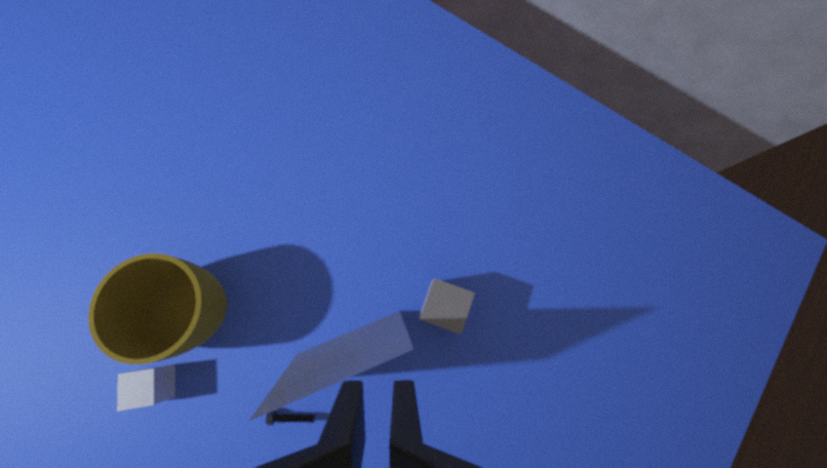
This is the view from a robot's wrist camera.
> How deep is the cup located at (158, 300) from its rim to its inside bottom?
0.046 meters.
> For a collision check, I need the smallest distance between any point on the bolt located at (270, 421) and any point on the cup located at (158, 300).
0.071 meters.
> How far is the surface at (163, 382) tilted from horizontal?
90°.
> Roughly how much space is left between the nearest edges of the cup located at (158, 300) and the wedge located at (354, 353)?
0.062 meters.
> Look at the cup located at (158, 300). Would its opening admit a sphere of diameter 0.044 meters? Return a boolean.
True
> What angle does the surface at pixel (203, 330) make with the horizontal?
87°.
